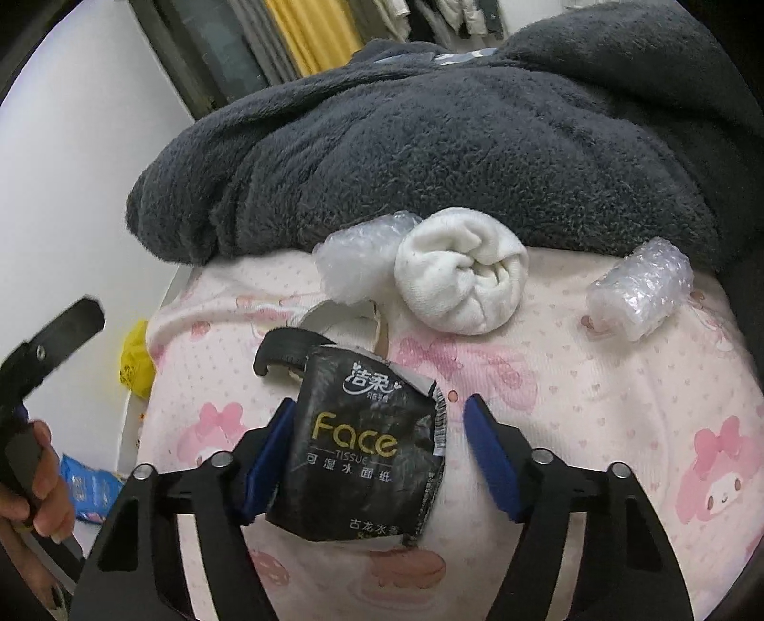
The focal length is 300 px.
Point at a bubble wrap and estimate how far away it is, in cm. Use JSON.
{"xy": [356, 257], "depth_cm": 12.6}
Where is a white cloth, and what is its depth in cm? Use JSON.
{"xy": [460, 266], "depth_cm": 11.7}
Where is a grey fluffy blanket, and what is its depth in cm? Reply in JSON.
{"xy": [577, 130], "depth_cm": 11.1}
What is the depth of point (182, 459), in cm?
13.6
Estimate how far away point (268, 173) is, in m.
0.20
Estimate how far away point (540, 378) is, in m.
0.11
